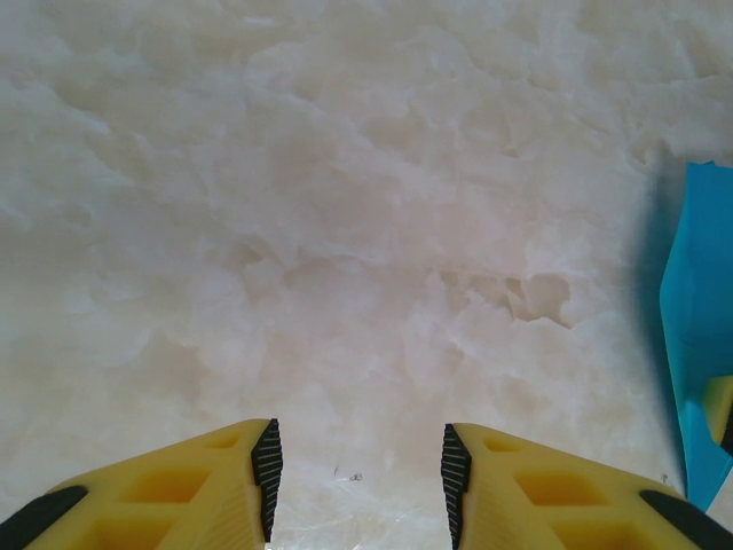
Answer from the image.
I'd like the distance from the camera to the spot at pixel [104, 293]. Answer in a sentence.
The image puts the spot at pixel [104, 293] at a depth of 18.0 centimeters.

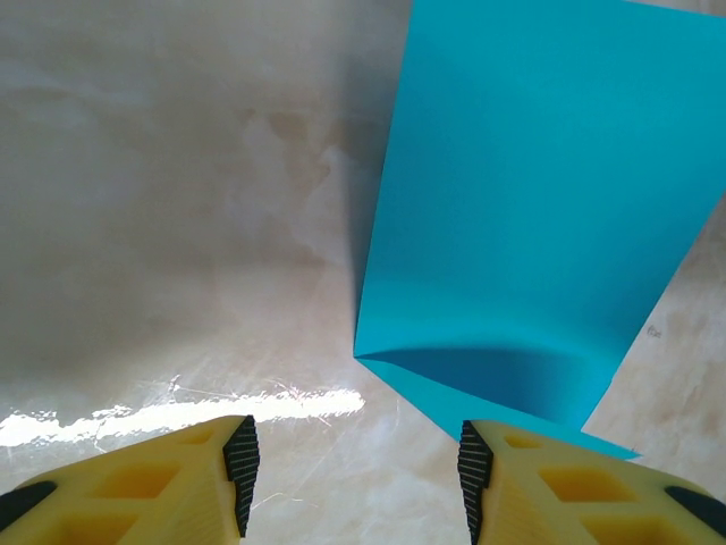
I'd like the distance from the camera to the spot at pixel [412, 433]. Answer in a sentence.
The image puts the spot at pixel [412, 433] at a depth of 16.0 centimeters.

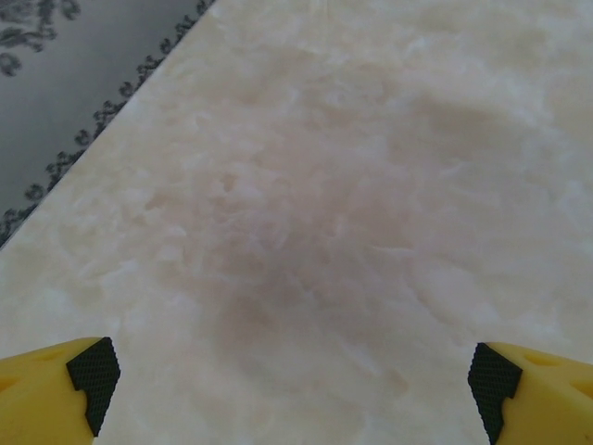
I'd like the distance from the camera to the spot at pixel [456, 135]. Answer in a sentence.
The image puts the spot at pixel [456, 135] at a depth of 22.5 centimeters.

